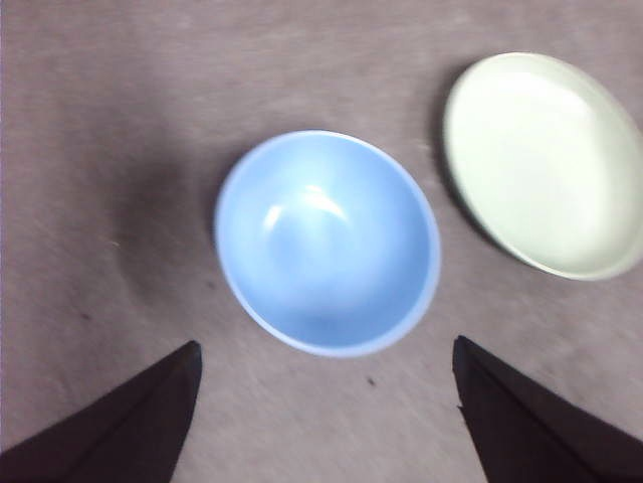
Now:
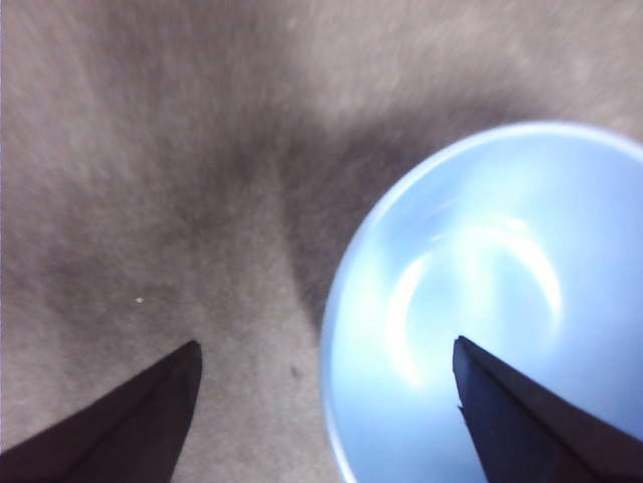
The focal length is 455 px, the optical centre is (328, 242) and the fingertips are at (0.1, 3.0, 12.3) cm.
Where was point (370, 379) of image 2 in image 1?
[253, 276]
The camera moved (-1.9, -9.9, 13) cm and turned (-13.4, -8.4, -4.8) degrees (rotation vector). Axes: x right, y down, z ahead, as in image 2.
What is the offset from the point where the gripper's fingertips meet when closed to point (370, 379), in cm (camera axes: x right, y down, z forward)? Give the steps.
Same point in image 1: (253, 276)
Lens distortion: small
With the camera's turn undone = (253, 276) rotated by (13.4, 8.4, 4.8) degrees = (322, 165)
Parallax in y = 165 - 379 = -214 px
Pixels from centre = 165 - 242 = -77 px
Depth = (focal length * move down - pixels from centre * move ahead) / parallax = (455 * (-9.9) - (-77) * 13) / (-214) = (-4504.5 - (-1001)) / (-214) = -3503.5 / (-214) = 16.4 cm
Right of the camera = (x - centre x) * depth / focal length = (370 - 328) * 16.4 / 455 = 1.5 cm
Down from the camera = (y - centre y) * depth / focal length = (379 - 242) * 16.4 / 455 = 4.9 cm
Offset = (right, down, depth) - fingertips = (1.5, 4.9, 16.4) - (0.1, 3.0, 12.3) = (1.4, 1.9, 4.1) cm
Between the fingers? no
